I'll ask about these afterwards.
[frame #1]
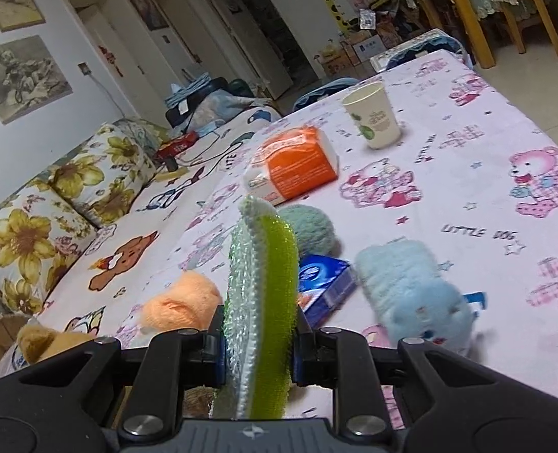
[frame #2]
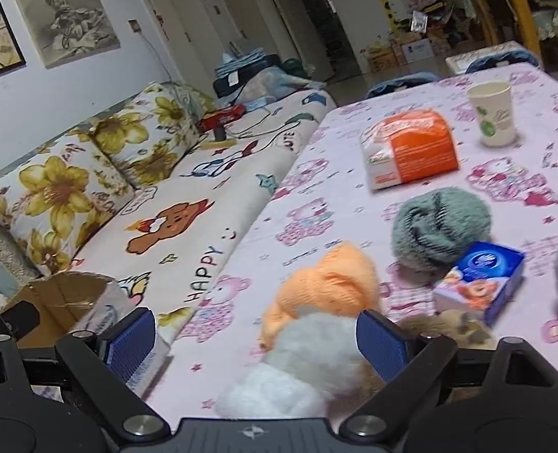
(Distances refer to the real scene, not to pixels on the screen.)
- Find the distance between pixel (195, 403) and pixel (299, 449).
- About 0.255 metres.
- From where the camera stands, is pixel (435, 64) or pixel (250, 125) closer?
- Pixel (250, 125).
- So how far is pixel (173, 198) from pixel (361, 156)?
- About 0.674 metres.
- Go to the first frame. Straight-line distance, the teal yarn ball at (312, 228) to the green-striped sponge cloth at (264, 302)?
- About 0.222 metres.
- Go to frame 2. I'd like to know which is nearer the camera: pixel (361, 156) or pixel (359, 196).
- Pixel (359, 196).
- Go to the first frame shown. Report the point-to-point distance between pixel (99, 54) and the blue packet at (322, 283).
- About 2.383 metres.
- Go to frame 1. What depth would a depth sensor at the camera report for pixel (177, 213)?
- About 1.043 metres.
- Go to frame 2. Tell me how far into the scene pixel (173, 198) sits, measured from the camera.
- About 1.095 metres.
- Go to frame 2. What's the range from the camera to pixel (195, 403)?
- About 0.275 metres.
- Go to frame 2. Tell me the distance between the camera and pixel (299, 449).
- About 0.052 metres.
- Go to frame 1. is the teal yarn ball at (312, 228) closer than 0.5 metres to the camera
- Yep.
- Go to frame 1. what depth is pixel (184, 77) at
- About 2.930 metres.
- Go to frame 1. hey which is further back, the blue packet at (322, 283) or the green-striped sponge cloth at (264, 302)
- The blue packet.
